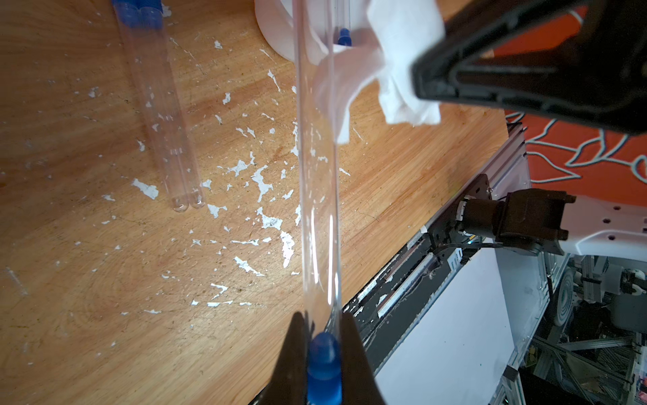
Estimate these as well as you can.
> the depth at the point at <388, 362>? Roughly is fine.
36 cm
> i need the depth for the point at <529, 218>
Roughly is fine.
33 cm
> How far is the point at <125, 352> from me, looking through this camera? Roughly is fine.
19 cm
